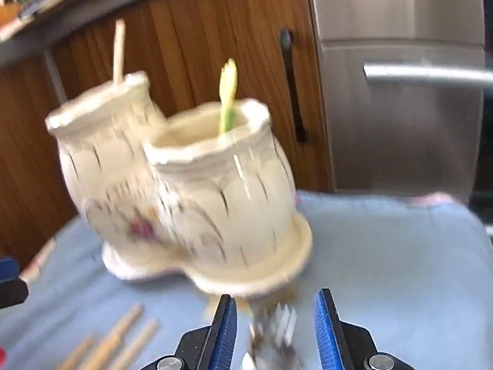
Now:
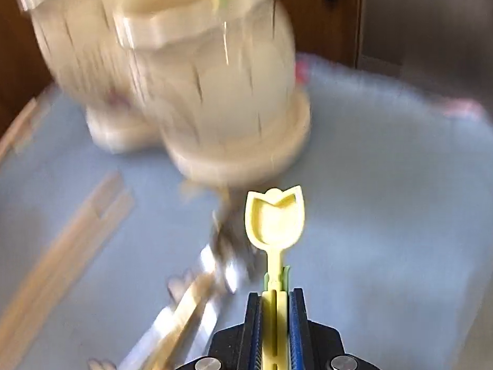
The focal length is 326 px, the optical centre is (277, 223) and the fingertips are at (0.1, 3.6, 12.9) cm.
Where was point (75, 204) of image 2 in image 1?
[95, 331]
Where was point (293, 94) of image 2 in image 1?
[294, 214]
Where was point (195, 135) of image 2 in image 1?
[221, 251]
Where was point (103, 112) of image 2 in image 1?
[124, 245]
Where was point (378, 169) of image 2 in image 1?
[379, 264]
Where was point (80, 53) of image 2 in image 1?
[108, 183]
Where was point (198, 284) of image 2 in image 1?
out of view
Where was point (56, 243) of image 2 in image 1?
[78, 368]
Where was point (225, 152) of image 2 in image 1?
[247, 269]
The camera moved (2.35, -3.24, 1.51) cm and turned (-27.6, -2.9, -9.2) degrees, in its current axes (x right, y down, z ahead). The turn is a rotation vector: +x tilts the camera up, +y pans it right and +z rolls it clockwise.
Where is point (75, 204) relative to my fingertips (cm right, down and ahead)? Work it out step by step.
In image 1: (95, 331)
Lens distortion: too large to triangulate
Depth by eye ≈ 21.6 cm
Right of the camera ≈ -15.5 cm
Down from the camera ≈ -1.4 cm
Offset = (right, down, depth) − fingertips = (-15.5, -1.4, 21.6) − (0.1, 3.6, 12.9) = (-15.6, -5.0, 8.7) cm
Between the fingers? no
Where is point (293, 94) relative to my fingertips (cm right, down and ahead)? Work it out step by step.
In image 1: (294, 214)
Lens distortion: too large to triangulate
Depth by eye ≈ 20.5 cm
Right of the camera ≈ 1.1 cm
Down from the camera ≈ -8.5 cm
Offset = (right, down, depth) − fingertips = (1.1, -8.5, 20.5) − (0.1, 3.6, 12.9) = (1.0, -12.1, 7.6) cm
Between the fingers? no
